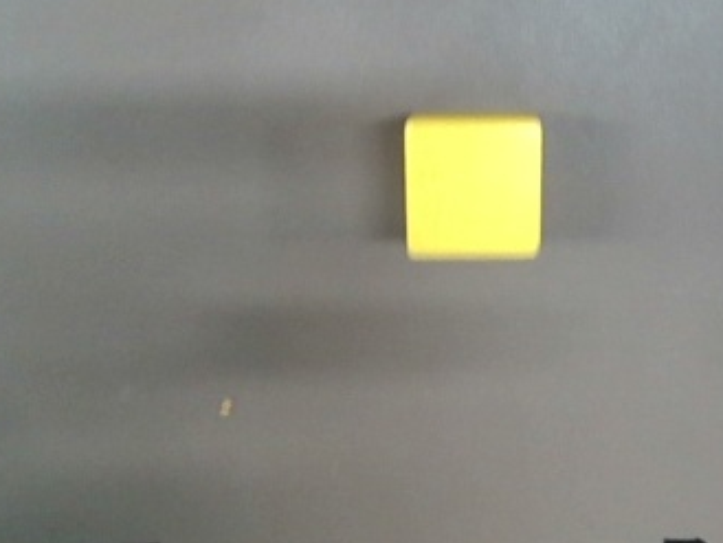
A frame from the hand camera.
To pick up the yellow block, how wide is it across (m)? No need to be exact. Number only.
0.05
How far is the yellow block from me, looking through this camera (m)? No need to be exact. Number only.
0.30
